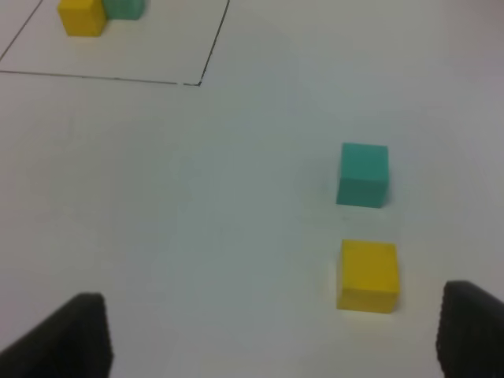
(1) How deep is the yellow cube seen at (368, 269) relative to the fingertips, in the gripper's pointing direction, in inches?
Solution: Approximately 7.8 inches
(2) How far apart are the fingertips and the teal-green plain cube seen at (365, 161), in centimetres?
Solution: Approximately 31.1 centimetres
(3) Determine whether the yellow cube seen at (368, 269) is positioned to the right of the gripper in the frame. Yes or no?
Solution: Yes
